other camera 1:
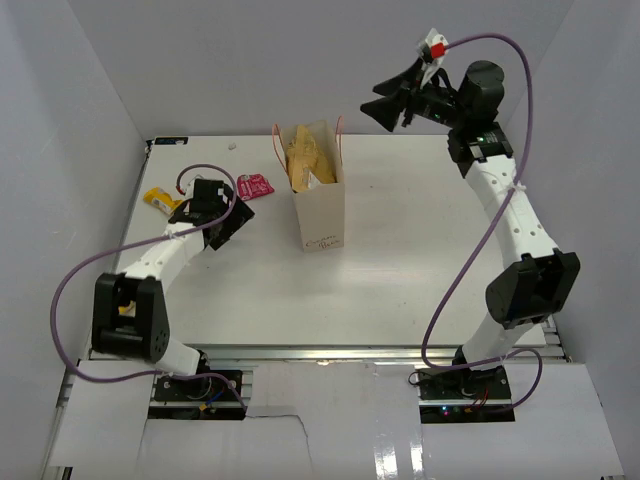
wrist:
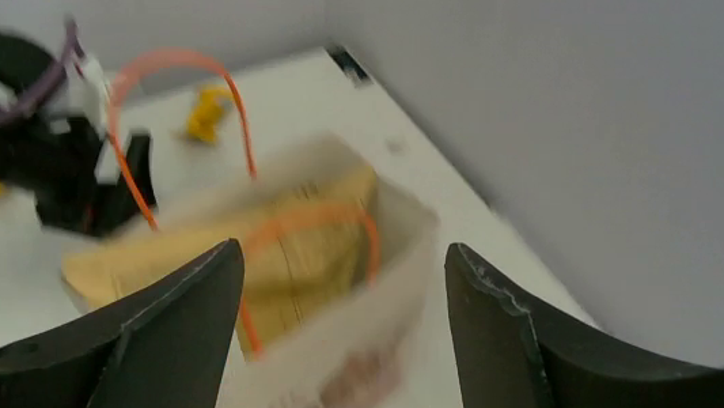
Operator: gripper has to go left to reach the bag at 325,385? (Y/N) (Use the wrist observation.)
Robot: Y
